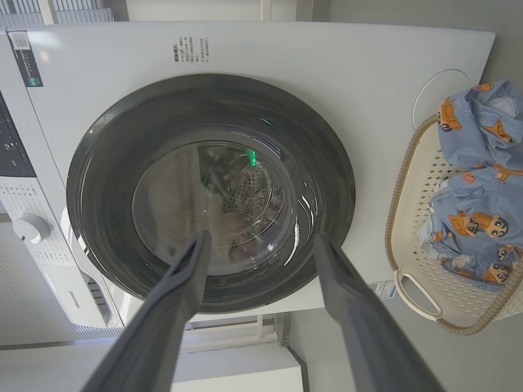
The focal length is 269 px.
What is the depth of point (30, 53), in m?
0.32
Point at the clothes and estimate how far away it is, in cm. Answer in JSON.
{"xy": [489, 207], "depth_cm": 35.8}
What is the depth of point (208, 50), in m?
0.35
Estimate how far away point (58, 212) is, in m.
0.43
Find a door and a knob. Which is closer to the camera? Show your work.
Door: pixel (212, 191), depth ≈ 49.5 cm
Knob: pixel (32, 227), depth ≈ 42.9 cm
Compare the depths: 42.9 < 49.5
Closer: knob
